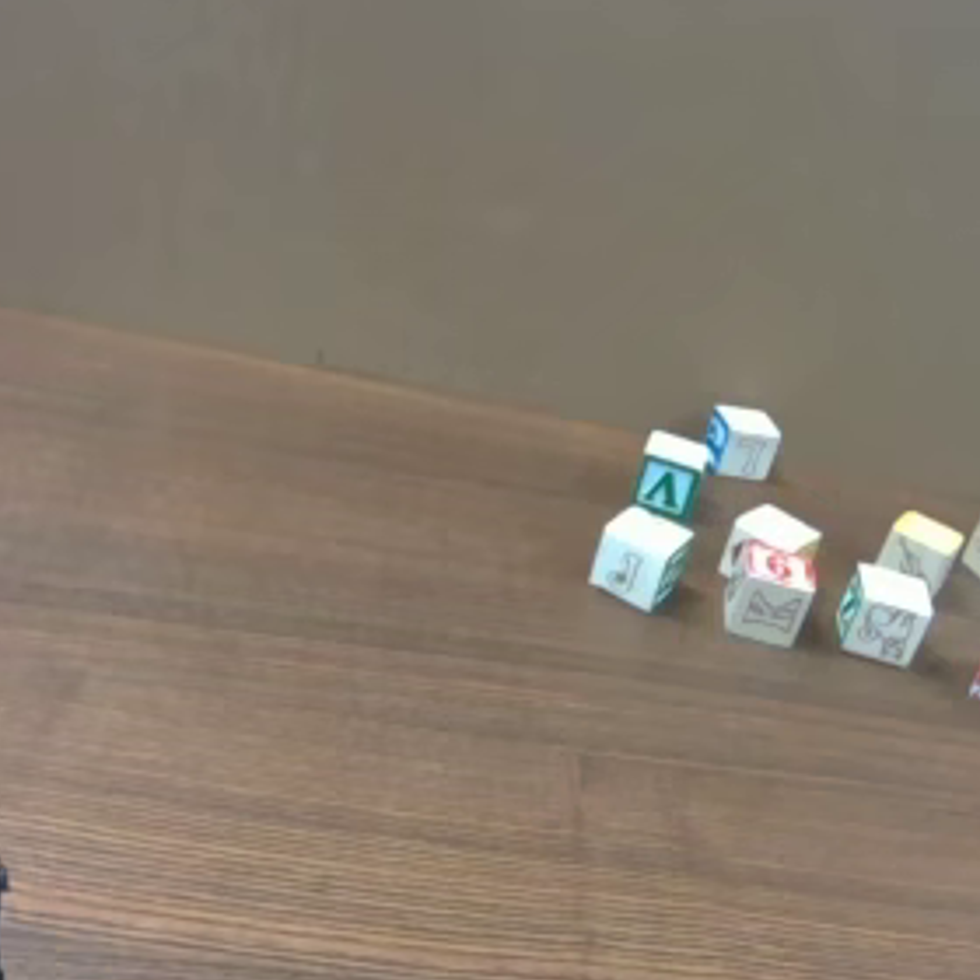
**Looking at the cube at (890, 600), how wide is it? (in cm) Answer in a sentence.**
Edge to edge, the cube at (890, 600) spans 4 cm.

**How far off is the cube at (890, 600) from whoever took this picture? (in cm) Answer in a sentence.**
The range from the camera to the cube at (890, 600) is 48 cm.

